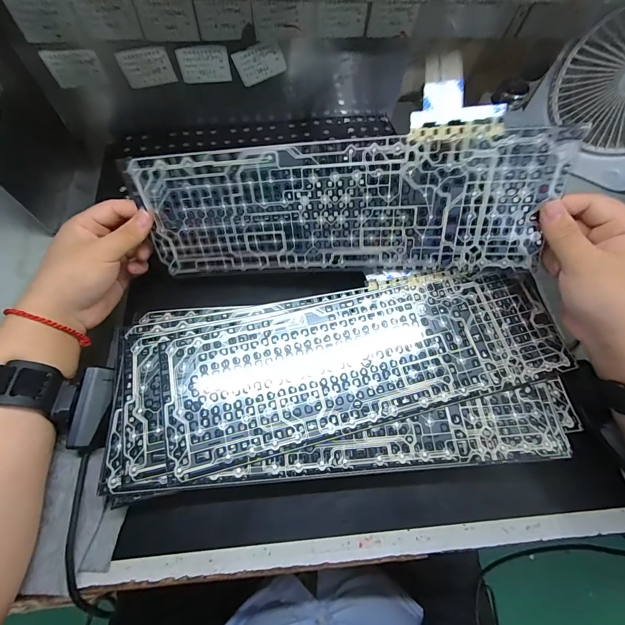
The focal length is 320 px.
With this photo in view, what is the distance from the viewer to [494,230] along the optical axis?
28.2cm

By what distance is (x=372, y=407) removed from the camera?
0.897ft

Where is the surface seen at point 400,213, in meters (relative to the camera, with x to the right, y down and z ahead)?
(0.080, -0.090, 0.287)

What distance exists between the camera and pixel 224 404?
269 millimetres

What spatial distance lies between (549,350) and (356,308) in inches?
7.25

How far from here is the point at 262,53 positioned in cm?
39.5

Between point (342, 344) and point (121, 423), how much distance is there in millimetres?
199

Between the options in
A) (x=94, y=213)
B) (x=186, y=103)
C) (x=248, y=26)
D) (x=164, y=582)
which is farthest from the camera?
(x=186, y=103)

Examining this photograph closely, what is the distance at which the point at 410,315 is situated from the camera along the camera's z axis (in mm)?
305

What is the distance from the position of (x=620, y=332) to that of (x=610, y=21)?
37.2 centimetres

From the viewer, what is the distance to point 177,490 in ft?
0.80

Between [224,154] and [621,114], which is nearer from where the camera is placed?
[224,154]

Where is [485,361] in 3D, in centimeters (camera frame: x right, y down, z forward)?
(15.9, 4.5, 29.1)

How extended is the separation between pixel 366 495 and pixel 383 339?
139mm

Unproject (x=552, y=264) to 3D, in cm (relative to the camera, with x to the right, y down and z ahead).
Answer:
(20.9, -4.2, 27.5)

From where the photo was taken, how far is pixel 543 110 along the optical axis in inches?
17.54

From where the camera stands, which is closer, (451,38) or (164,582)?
(164,582)

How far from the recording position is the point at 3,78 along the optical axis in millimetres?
342

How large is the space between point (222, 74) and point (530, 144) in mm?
374

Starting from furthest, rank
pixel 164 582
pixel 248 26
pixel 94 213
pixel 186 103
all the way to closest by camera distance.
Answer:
pixel 186 103, pixel 248 26, pixel 94 213, pixel 164 582

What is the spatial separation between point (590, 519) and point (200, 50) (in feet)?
2.10

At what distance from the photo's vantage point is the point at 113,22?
1.148ft

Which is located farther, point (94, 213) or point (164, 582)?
point (94, 213)
